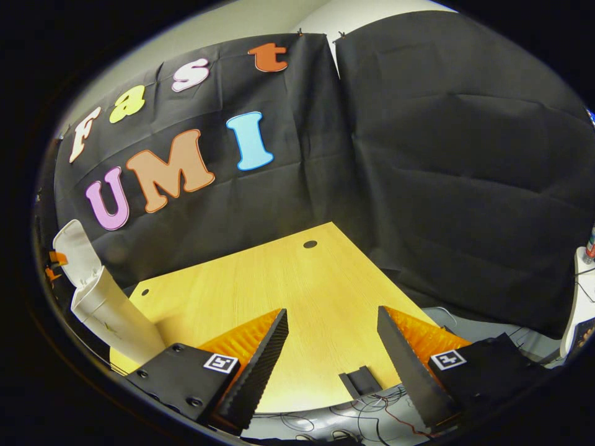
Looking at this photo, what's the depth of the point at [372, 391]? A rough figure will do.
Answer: 20 cm, roughly.
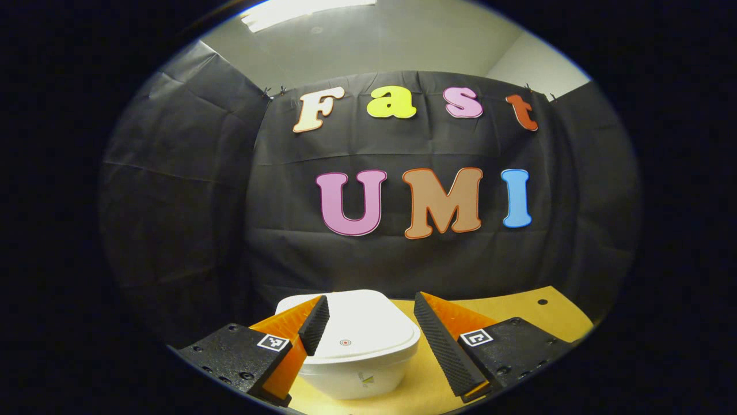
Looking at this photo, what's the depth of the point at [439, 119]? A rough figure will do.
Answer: 65 cm, roughly.
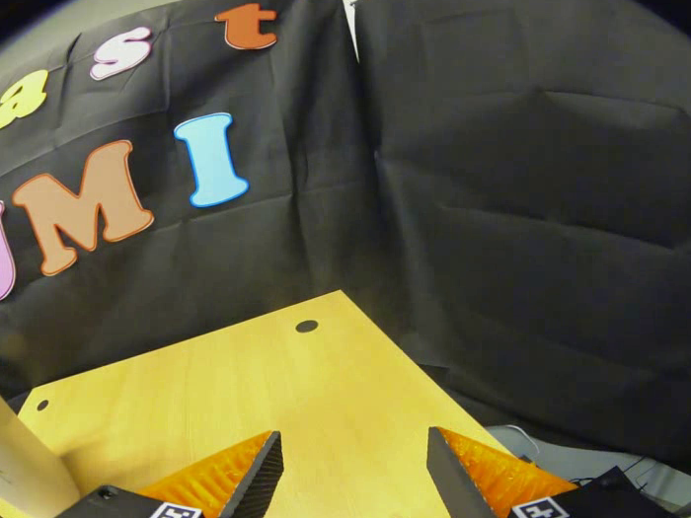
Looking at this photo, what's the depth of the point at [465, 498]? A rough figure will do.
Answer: 7 cm, roughly.
